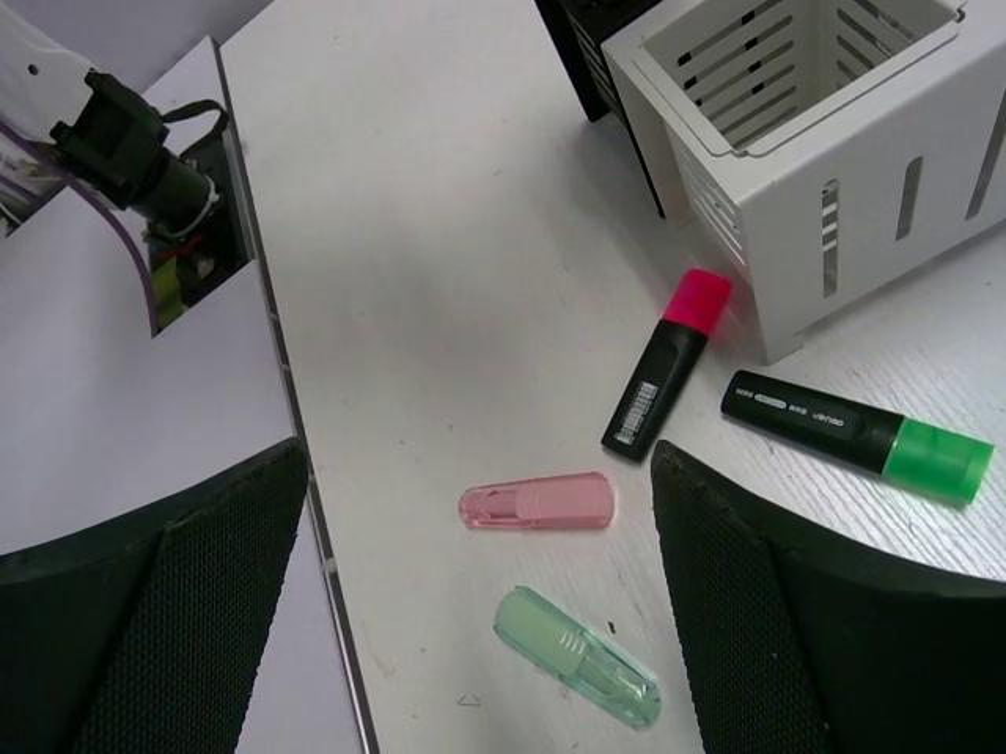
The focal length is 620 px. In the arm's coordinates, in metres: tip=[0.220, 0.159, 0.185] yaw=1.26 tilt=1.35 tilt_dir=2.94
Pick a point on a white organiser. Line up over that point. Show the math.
White organiser: pixel (829, 132)
Where the gripper would land: (646, 562)
Gap right in the image ≈ 0.100 m
Gap up in the image ≈ 0.105 m
Image right, in the arm's axes = (cos(yaw), sin(yaw)) = (cos(1.26), sin(1.26)) = (0.306, 0.952)
Image up, in the arm's axes = (-sin(yaw), cos(yaw)) = (-0.952, 0.306)
Move = gap right × image right + gap up × image up = 0.100 × (0.306, 0.952) + 0.105 × (-0.952, 0.306) = (-0.069, 0.127) m
Goal = tip + move = (0.220, 0.159) + (-0.069, 0.127) = (0.151, 0.286) m
Distance to move = √((-0.069)² + 0.127²) = 0.145 m
Lined up before moving (within 0.02 m)? 0.145 ≥ 0.02, so no
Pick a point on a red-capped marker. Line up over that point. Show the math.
Red-capped marker: pixel (679, 338)
Where the gripper would land: (646, 562)
Gap right in the image ≈ 0.031 m
Gap up in the image ≈ 0.107 m
Image right, in the arm's axes = (cos(yaw), sin(yaw)) = (cos(1.26), sin(1.26)) = (0.306, 0.952)
Image up, in the arm's axes = (-sin(yaw), cos(yaw)) = (-0.952, 0.306)
Move = gap right × image right + gap up × image up = 0.031 × (0.306, 0.952) + 0.107 × (-0.952, 0.306) = (-0.092, 0.062) m
Goal = tip + move = (0.220, 0.159) + (-0.092, 0.062) = (0.128, 0.221) m
Distance to move = √((-0.092)² + 0.062²) = 0.111 m
Lined up before moving (within 0.02 m)? 0.111 ≥ 0.02, so no
